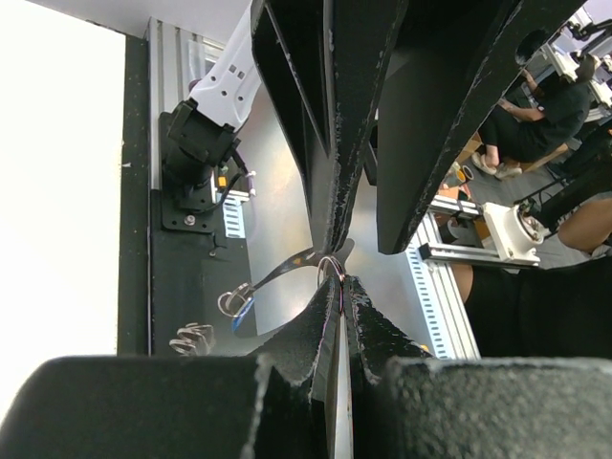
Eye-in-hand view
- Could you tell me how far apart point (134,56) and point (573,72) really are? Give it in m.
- That's roughly 2.714 m.
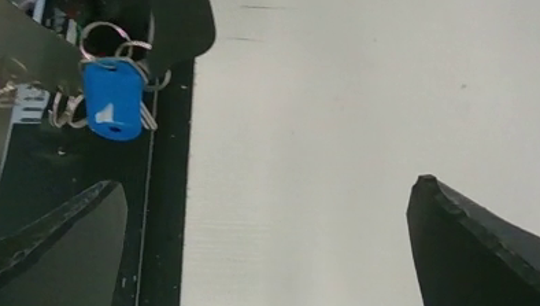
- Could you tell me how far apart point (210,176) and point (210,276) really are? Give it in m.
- That's roughly 0.090 m.
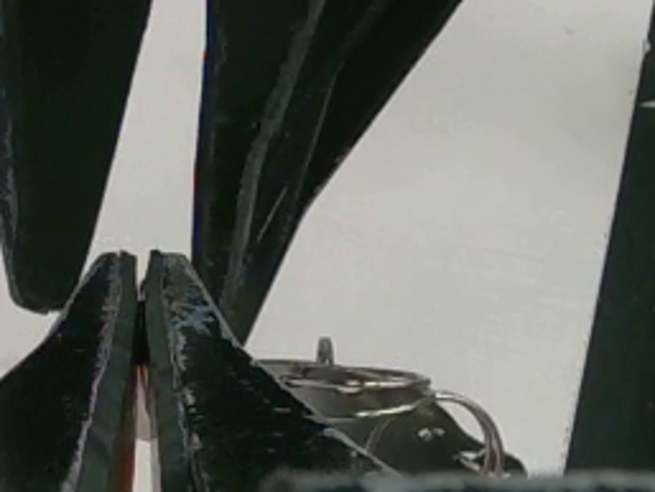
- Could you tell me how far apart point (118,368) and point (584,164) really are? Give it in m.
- That's roughly 0.492 m.
